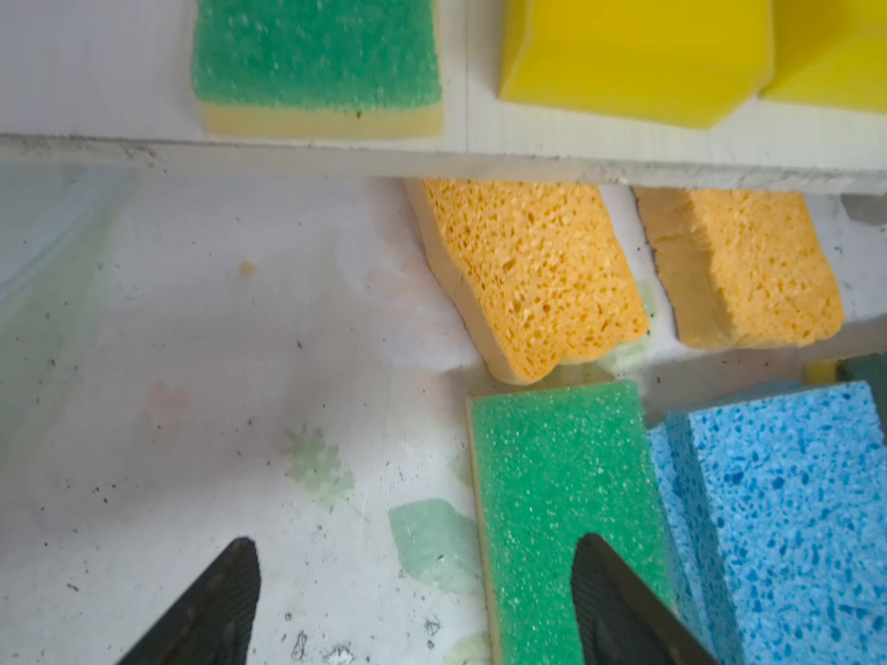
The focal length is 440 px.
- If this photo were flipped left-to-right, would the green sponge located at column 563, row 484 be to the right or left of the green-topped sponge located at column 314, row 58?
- left
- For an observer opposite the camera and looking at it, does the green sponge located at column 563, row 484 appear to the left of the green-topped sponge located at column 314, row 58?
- yes
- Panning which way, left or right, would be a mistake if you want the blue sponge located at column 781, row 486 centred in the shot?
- left
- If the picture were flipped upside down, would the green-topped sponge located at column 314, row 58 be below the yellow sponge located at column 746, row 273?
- yes
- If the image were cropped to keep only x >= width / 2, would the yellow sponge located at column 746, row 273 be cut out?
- no
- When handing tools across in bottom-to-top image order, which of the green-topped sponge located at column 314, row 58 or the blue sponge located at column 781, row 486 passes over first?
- the blue sponge
